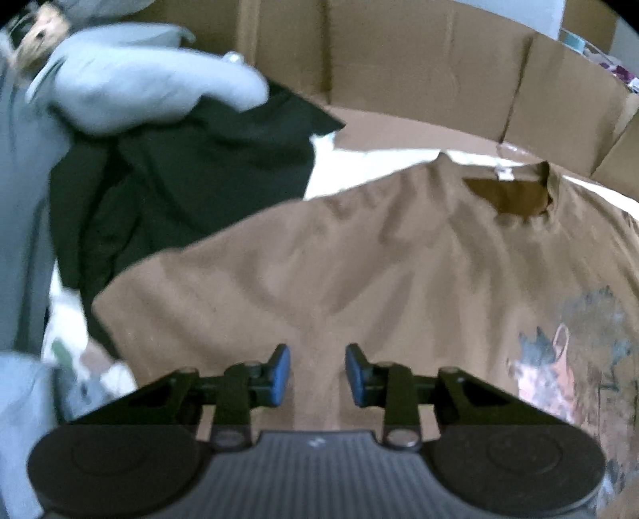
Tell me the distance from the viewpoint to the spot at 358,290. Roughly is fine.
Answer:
25 cm, roughly.
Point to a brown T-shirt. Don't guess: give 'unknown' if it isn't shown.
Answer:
360,260
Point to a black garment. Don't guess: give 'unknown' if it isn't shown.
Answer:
180,172
